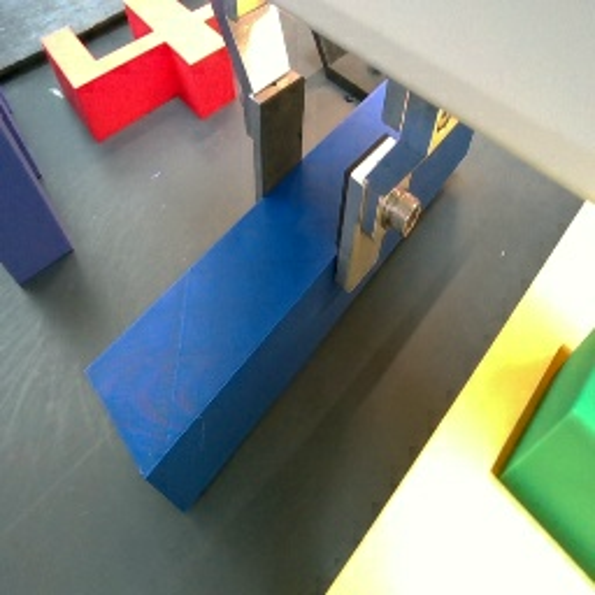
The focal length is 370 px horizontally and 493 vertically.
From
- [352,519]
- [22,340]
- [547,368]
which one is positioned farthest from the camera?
[22,340]

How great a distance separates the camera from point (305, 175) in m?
0.171

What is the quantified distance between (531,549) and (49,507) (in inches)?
6.23

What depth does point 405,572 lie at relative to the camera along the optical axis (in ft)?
0.258

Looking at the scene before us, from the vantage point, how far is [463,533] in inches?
3.22

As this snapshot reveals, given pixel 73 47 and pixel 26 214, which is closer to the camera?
pixel 26 214

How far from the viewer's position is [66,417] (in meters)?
0.155

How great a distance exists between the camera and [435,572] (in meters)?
0.078

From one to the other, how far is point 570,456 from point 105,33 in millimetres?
374

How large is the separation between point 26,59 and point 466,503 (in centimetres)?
36.7

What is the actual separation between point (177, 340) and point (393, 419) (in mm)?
89

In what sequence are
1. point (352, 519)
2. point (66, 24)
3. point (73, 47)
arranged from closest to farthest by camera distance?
1. point (352, 519)
2. point (73, 47)
3. point (66, 24)

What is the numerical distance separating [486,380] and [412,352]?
65 millimetres

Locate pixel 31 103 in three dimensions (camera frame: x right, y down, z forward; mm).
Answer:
(-192, -110, 268)

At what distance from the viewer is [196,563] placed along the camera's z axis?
128 millimetres

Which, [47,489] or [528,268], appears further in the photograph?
[528,268]

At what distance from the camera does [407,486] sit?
87 mm

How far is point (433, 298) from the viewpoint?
0.177 meters

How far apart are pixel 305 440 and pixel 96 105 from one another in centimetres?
20.7

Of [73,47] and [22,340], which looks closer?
[22,340]

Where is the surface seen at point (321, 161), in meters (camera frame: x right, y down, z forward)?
(0.015, -0.050, 0.175)

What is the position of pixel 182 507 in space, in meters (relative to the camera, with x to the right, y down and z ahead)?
(-0.039, 0.056, 0.129)

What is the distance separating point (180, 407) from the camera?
12.2 centimetres
